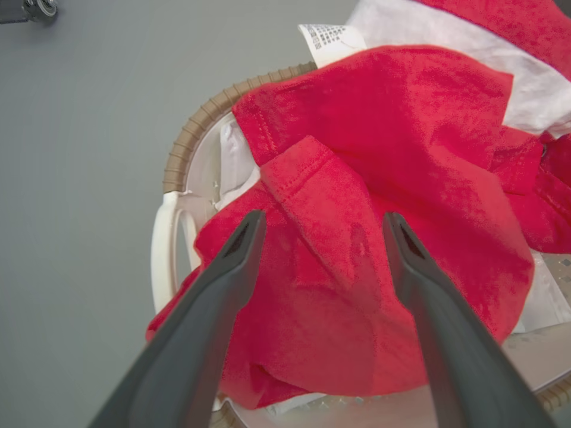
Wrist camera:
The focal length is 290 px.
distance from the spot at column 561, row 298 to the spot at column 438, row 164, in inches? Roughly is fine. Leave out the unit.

8

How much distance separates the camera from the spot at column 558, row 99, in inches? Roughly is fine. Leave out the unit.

6

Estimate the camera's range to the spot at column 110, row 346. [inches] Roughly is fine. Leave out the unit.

12

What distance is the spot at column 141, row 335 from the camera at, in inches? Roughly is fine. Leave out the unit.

12

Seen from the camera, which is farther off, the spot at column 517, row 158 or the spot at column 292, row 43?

spot at column 292, row 43

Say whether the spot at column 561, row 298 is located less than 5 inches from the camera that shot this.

No

